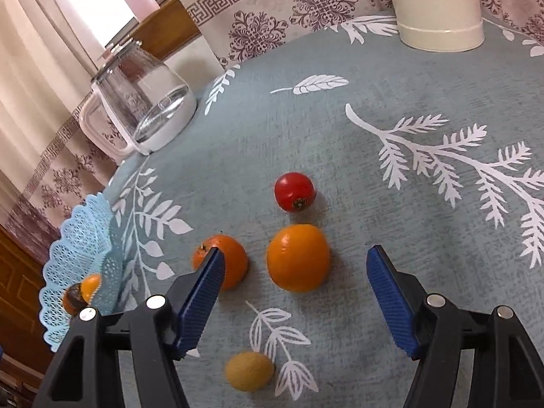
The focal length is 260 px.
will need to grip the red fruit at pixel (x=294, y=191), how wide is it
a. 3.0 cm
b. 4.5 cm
a
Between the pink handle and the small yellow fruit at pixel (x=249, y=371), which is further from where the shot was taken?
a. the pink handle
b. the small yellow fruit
a
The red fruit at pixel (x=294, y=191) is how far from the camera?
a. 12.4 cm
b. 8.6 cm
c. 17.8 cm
c
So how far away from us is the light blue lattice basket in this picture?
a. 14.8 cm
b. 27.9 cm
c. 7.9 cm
b
